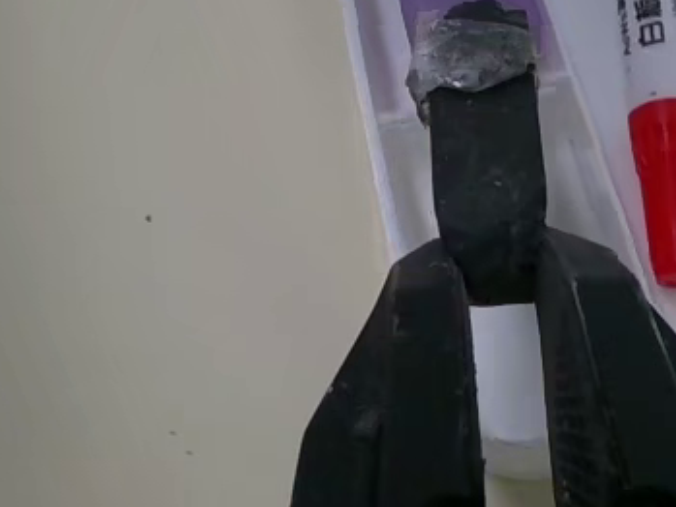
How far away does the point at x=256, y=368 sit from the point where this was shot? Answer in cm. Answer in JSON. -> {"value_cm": 14.4}
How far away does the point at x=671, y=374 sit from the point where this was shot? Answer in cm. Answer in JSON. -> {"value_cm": 6.8}
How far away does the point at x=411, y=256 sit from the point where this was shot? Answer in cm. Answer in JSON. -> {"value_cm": 9.3}
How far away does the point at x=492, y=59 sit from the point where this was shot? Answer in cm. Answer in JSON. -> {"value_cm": 10.0}
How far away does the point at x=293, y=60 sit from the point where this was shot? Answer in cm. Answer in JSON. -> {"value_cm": 16.5}
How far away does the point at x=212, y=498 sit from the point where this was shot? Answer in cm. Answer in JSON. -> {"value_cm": 13.9}
